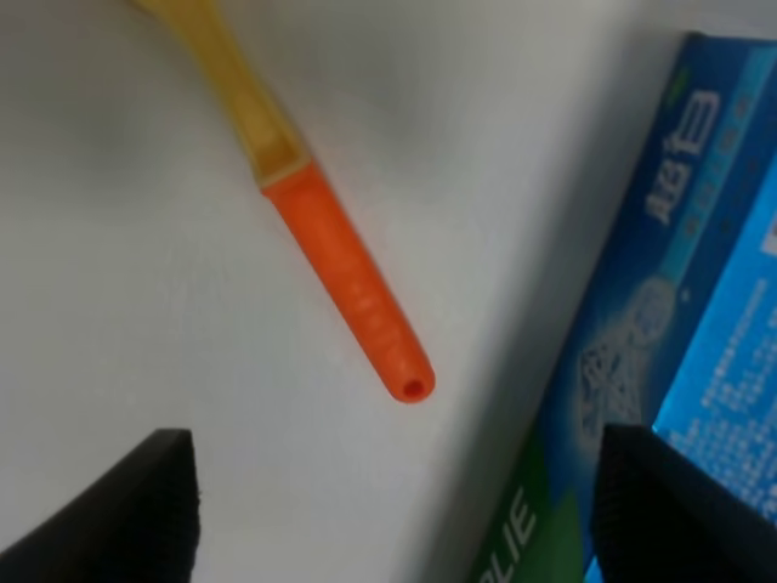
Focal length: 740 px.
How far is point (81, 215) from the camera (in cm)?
18.8
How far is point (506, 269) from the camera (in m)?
0.207
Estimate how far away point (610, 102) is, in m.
0.197
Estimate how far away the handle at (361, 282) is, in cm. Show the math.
Real span ≈ 1.4 cm
Edge pixels: (333, 300), (378, 272)
Apparent span = √((378 - 333)² + (300 - 272)²) = 53 px
Depth = focal length × real span / apparent span = 740 × 1.4 / 53 = 19.5 cm
